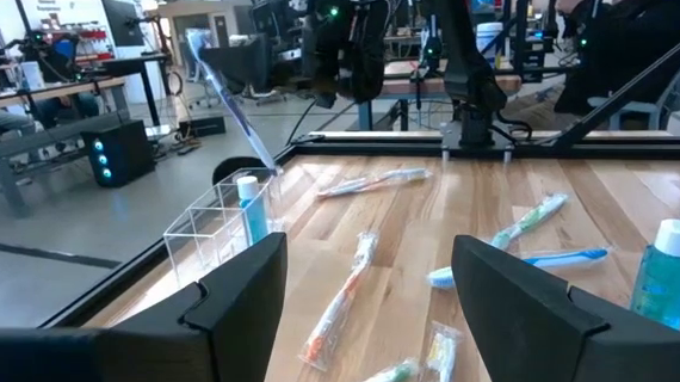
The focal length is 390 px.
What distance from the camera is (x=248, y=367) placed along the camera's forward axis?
0.073 meters

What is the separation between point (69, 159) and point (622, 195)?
4.050 metres

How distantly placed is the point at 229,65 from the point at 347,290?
28.5 centimetres

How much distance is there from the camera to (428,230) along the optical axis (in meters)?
0.491

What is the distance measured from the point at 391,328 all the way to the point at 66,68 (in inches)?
134.96

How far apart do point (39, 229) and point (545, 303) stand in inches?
131.25

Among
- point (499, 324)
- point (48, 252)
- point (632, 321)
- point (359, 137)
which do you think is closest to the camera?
point (632, 321)

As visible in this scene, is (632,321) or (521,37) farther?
(521,37)

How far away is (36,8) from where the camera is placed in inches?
131.25

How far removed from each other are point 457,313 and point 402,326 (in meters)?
0.052

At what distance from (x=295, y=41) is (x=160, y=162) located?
12.280 ft

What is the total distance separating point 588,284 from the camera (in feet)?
1.201

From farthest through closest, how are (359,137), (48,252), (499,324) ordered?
(48,252), (359,137), (499,324)

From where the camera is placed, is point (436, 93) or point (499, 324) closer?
point (499, 324)

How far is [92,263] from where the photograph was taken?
2175mm

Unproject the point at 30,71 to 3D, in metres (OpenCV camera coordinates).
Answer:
(-2.082, -0.806, 2.570)

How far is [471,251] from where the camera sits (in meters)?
0.095

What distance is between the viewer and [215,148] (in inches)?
159.12

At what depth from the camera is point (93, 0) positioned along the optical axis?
357.9 centimetres

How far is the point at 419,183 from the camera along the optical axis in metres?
0.635

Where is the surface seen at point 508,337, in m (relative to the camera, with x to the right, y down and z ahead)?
(0.035, 0.030, 0.080)

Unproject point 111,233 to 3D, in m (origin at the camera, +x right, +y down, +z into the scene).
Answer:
(-1.487, 0.276, 2.497)

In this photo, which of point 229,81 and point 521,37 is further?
point 521,37
